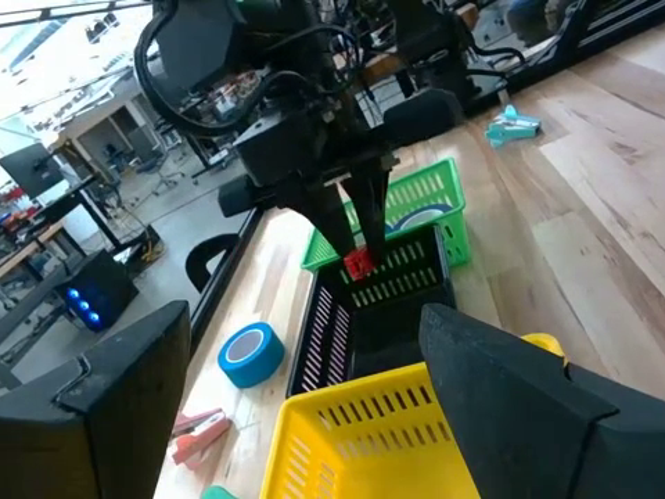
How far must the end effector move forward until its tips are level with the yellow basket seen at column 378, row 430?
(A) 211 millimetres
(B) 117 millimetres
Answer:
B
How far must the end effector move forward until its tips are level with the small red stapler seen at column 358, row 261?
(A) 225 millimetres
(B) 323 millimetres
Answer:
A
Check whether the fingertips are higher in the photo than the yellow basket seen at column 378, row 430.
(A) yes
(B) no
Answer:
A
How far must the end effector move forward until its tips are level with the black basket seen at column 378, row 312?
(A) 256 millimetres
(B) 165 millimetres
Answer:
A
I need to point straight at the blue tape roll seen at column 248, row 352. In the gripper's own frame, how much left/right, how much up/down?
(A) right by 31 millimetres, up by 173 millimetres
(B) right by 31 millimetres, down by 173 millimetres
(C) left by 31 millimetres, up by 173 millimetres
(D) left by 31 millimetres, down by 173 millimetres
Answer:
D
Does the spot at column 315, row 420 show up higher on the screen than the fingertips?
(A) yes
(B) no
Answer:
B
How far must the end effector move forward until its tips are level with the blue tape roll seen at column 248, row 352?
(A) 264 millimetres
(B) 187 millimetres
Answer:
A
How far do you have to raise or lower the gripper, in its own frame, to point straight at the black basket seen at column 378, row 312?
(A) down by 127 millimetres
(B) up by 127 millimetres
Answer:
A
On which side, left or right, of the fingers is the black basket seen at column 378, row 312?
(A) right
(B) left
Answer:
A
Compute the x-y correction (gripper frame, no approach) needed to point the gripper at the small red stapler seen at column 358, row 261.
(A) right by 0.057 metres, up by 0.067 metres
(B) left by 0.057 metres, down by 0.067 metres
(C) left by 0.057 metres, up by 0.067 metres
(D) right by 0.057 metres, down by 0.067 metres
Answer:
D
